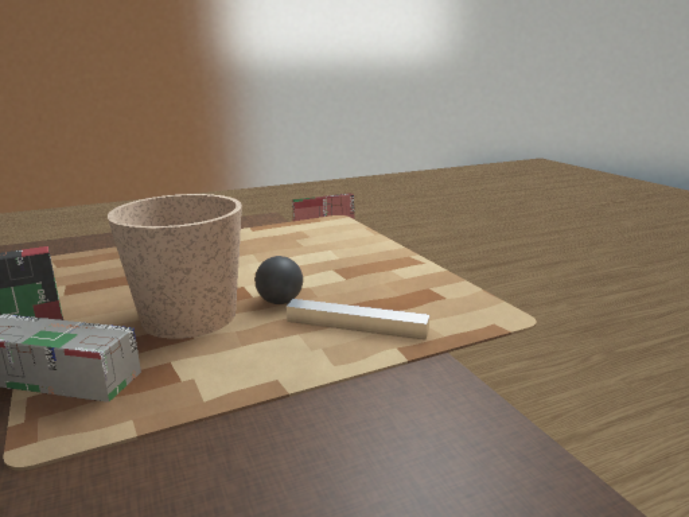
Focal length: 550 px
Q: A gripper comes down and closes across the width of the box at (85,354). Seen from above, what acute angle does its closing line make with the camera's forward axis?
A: 13°.
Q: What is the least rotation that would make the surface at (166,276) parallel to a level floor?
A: 83°.
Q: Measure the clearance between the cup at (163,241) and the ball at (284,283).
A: 0.015m.
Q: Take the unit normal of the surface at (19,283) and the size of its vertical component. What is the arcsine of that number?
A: 0°.
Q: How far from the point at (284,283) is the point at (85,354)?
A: 0.159m.
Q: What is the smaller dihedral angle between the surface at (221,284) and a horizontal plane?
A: 82°.
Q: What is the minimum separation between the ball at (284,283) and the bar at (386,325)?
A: 0.007m.
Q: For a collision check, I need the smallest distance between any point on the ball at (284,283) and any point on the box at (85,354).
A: 0.114m.
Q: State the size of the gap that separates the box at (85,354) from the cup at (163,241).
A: 0.042m.
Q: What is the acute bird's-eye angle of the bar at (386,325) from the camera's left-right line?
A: 17°.
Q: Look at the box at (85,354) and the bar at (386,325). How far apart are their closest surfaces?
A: 0.114m.
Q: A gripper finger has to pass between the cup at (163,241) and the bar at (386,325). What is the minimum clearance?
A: 0.041m.
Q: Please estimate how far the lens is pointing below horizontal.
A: 20°.
